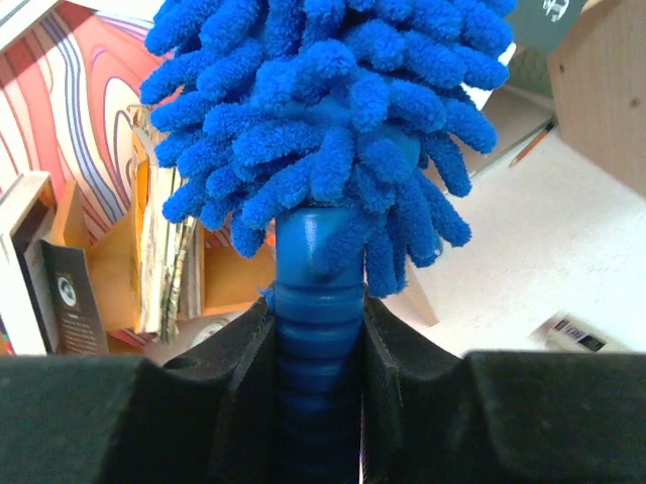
Q: What is the direct line distance between the surface at (289,28) and the surface at (65,77)?
A: approximately 22.5 inches
Q: i need the depth for the surface at (302,95)
A: approximately 3.3 inches
Q: For this image, determine the depth of the surface at (289,28).
A: approximately 3.4 inches
